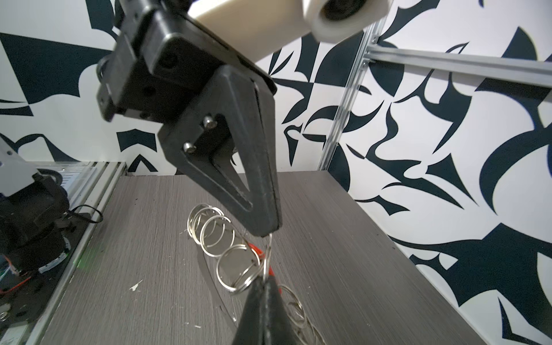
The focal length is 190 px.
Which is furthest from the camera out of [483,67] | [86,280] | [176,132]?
[483,67]

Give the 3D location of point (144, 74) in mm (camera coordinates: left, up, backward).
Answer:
(53, 42, -85)

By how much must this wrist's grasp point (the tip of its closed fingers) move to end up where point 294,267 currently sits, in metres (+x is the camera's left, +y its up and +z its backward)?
(-0.067, -0.135, -0.317)

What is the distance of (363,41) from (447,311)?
0.69m

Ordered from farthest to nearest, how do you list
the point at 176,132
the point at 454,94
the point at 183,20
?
the point at 454,94 > the point at 176,132 > the point at 183,20

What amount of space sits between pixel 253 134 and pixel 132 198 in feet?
1.70

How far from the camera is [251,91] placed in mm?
103

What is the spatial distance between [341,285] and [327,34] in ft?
1.42

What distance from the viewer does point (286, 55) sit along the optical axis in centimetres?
58.0

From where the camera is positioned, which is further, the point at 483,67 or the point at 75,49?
the point at 75,49

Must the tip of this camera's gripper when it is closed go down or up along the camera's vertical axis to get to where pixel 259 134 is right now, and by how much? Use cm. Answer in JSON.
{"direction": "up", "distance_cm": 7.0}

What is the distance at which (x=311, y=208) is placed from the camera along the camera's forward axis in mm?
580

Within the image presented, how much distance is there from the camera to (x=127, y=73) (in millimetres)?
83

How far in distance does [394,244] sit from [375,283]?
0.510ft

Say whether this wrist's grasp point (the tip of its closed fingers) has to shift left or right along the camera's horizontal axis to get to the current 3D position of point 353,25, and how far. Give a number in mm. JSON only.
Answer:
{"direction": "right", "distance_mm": 43}

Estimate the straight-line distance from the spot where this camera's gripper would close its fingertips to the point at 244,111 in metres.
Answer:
0.08

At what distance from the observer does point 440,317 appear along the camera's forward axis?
1.250 ft

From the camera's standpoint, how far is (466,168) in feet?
1.35

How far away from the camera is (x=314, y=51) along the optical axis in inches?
23.56

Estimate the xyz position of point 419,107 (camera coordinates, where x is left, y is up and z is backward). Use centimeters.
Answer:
(-40.1, 16.2, -49.6)

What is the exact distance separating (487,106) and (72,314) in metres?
0.80

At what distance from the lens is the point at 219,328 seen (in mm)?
305

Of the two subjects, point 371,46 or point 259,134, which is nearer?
point 259,134

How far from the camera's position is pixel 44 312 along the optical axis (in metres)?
0.28

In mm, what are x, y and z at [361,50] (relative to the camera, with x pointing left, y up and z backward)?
(-316, 377, -624)

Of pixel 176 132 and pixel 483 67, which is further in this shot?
pixel 483 67

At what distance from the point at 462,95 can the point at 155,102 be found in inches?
23.24
